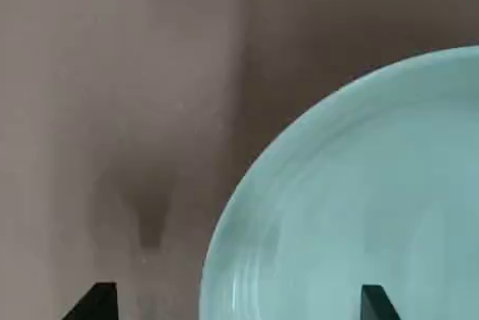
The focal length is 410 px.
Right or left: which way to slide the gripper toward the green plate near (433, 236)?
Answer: right
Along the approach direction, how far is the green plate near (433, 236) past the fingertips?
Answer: 16 millimetres
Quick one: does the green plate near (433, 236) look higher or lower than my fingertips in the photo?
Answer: higher
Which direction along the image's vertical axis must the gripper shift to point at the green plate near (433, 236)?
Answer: up
